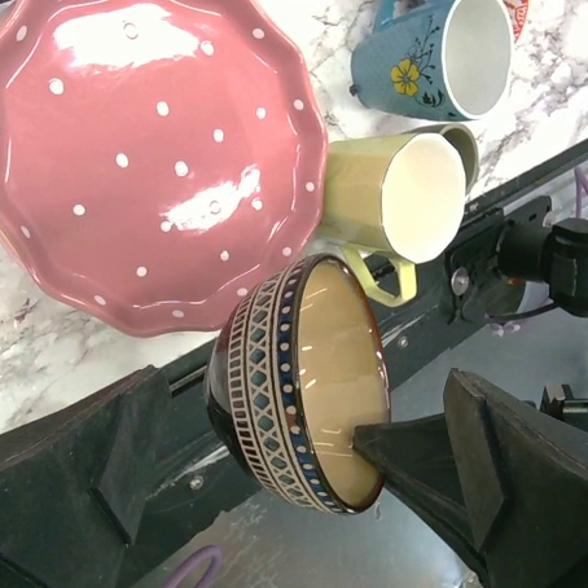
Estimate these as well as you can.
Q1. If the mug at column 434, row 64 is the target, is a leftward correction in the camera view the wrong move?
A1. Yes

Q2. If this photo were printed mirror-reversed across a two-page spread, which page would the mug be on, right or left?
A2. Left

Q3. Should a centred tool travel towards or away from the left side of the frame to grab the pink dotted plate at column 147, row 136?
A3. Towards

